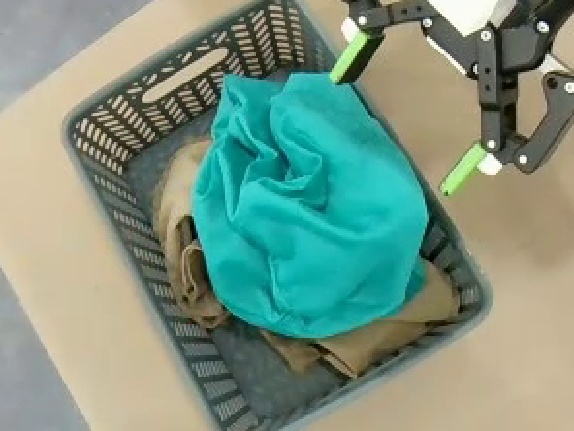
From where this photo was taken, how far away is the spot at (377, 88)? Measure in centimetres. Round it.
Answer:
approximately 65 centimetres
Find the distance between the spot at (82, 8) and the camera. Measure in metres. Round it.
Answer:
approximately 1.69 metres
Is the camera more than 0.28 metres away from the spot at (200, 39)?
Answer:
yes
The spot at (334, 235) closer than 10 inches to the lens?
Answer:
no
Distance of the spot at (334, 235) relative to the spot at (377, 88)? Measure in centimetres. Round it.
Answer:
approximately 27 centimetres
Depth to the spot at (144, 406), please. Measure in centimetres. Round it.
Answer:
approximately 62 centimetres
